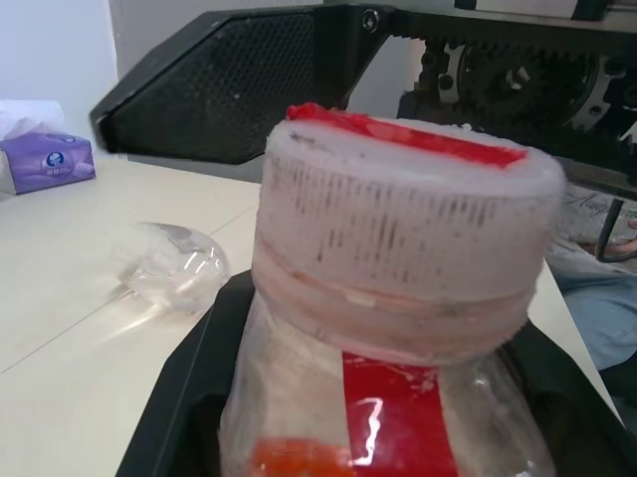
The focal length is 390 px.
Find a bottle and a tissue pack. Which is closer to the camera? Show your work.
Bottle: at (401, 240), depth ≈ 5.7 cm
Tissue pack: at (38, 161), depth ≈ 52.6 cm
Comparison: 5.7 < 52.6
Closer: bottle
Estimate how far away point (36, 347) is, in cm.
27.0
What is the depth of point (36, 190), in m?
0.535
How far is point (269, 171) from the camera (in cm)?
6.2
